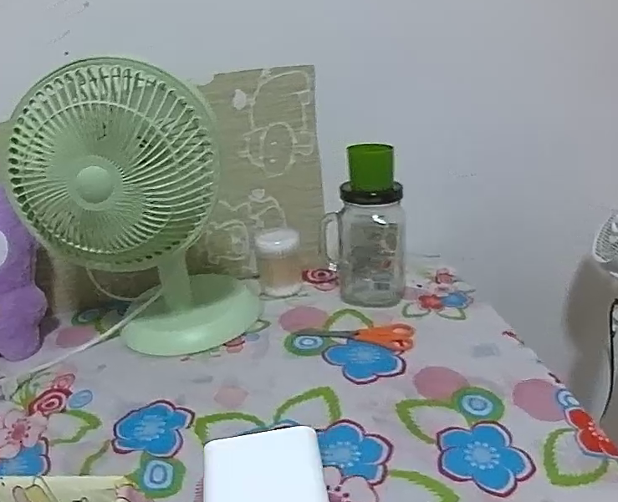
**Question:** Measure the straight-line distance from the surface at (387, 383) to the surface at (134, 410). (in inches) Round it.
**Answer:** 10 inches

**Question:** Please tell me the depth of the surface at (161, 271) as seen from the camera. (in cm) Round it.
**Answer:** 58 centimeters

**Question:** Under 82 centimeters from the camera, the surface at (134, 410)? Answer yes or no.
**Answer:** Yes

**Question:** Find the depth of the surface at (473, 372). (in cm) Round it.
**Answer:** 48 centimeters

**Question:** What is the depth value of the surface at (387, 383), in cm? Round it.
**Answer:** 47 centimeters

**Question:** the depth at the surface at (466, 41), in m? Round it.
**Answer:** 0.66 meters

